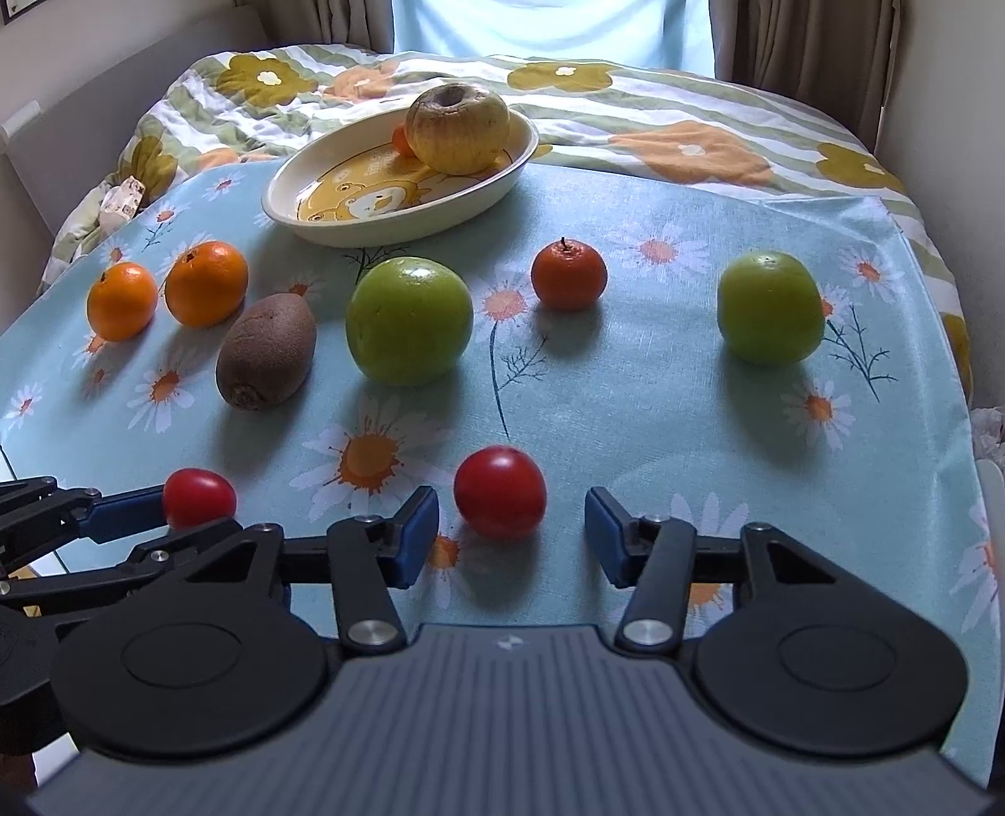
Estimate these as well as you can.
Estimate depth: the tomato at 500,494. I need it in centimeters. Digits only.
14.7

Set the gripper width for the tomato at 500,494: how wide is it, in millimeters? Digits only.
31

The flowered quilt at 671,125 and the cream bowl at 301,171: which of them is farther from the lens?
flowered quilt

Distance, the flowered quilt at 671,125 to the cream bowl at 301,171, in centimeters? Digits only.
72.4

